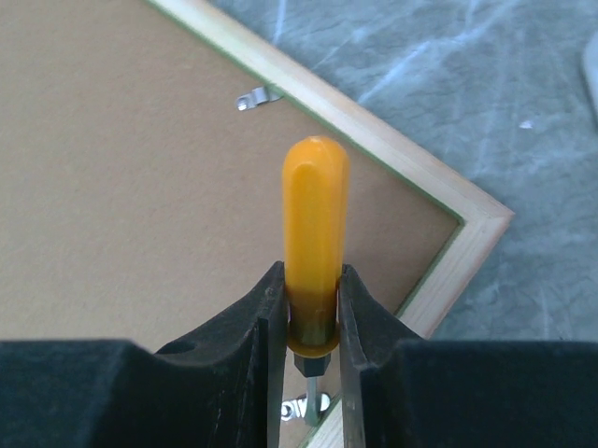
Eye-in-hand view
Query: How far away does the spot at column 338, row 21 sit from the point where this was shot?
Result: 207mm
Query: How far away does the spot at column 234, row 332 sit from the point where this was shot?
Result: 85mm
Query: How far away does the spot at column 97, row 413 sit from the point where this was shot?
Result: 33mm
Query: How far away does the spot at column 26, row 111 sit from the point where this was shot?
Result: 221mm
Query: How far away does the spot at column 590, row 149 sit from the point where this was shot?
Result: 184mm
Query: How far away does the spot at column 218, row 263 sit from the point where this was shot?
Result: 200mm
